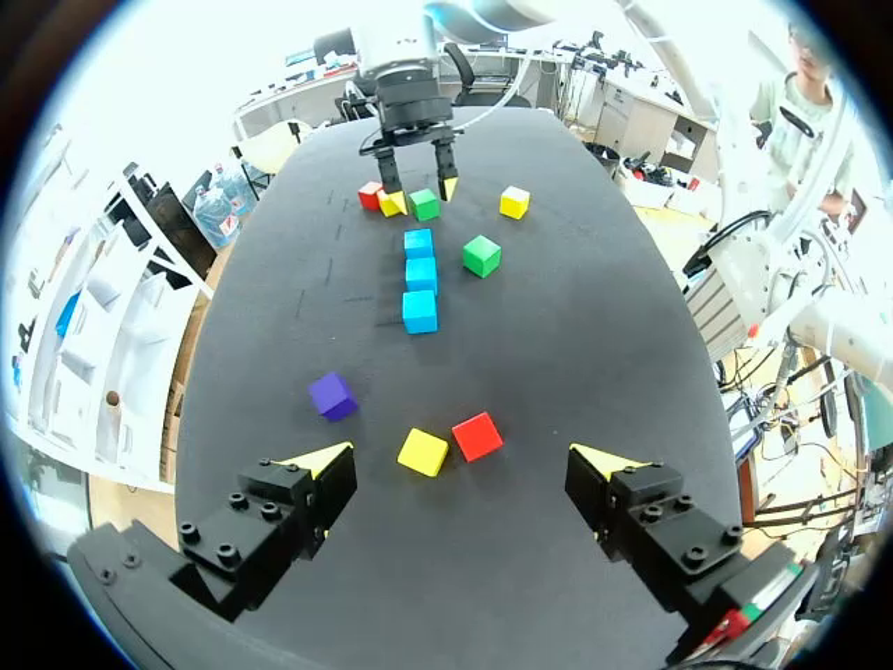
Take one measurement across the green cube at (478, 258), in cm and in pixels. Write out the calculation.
True span: about 4.0 cm
Edges: (468, 269), (494, 243)
Span in pixels = sqrt((494 - 468)^2 + (269 - 243)^2) = 37 px
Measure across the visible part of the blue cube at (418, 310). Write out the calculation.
True span: about 3.9 cm
Edges: (417, 292), (421, 332)
Span in pixels = sqrt((421 - 417)^2 + (332 - 292)^2) = 40 px
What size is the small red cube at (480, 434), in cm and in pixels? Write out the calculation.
True span: about 3.0 cm
Edges: (459, 446), (494, 428)
Span in pixels = sqrt((494 - 459)^2 + (446 - 428)^2) = 39 px
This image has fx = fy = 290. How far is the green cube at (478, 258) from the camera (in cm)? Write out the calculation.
Distance from the camera = focal length * true span / span in pixels = 290 * 4.0 / 37 = 31.4 cm
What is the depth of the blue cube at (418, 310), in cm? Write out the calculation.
Distance from the camera = focal length * true span / span in pixels = 290 * 3.9 / 40 = 28.3 cm
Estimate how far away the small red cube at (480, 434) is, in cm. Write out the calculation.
Distance from the camera = focal length * true span / span in pixels = 290 * 3.0 / 39 = 22.3 cm
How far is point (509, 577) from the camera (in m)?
0.185
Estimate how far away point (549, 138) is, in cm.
50.3
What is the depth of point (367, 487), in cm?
22.5
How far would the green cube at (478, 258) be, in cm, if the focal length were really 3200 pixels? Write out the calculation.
Distance from the camera = focal length * true span / span in pixels = 3200 * 4.0 / 37 = 345.9 cm
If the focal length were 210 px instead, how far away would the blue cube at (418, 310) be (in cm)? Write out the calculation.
Distance from the camera = focal length * true span / span in pixels = 210 * 3.9 / 40 = 20.5 cm
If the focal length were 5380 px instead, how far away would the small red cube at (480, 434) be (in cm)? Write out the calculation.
Distance from the camera = focal length * true span / span in pixels = 5380 * 3.0 / 39 = 413.8 cm
